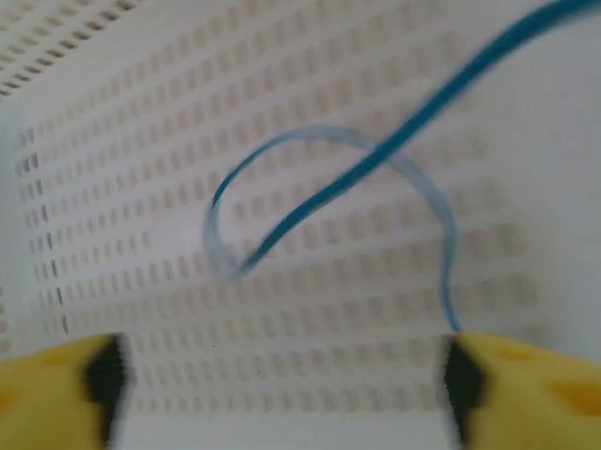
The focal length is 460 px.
(1) Is the white basket @ (102, 53) on the gripper's right or left side?
Solution: left
(2) How far is it, along the gripper's heading, from the fingertips to the white basket @ (102, 53)? In inches, please. No need to be exact.
Solution: 6
